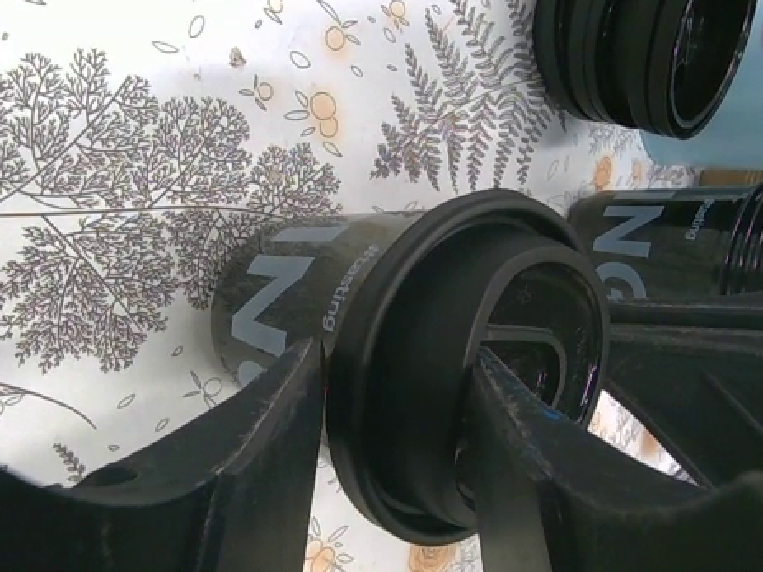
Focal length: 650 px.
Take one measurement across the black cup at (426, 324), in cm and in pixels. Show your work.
Real size ≈ 7.6 cm
Edge pixels: (326, 418), (550, 209)
Size in pixels = √((550 − 326)² + (418 − 209)²) = 306 px
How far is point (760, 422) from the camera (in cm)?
17.2
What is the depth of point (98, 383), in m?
0.191
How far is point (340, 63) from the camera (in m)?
0.233
